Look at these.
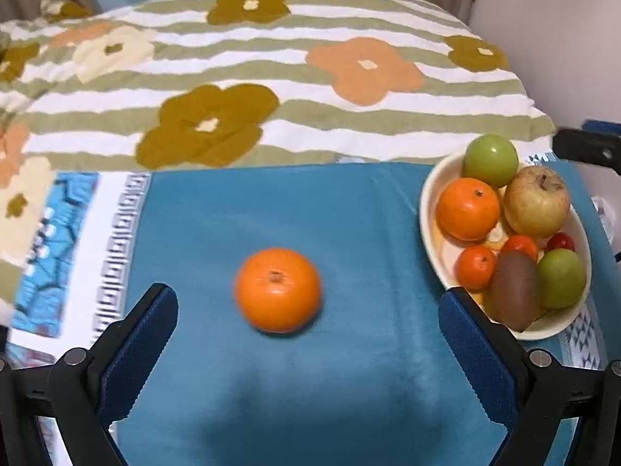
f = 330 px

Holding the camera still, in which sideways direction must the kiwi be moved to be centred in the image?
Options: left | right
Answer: left
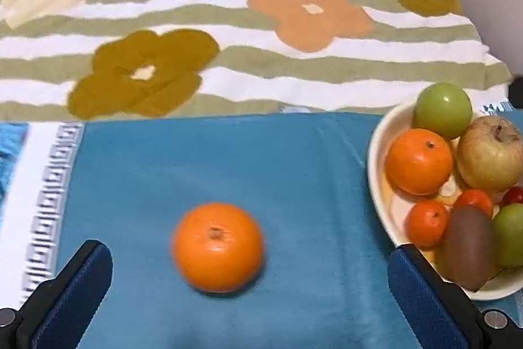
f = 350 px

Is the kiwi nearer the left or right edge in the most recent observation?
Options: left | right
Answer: right
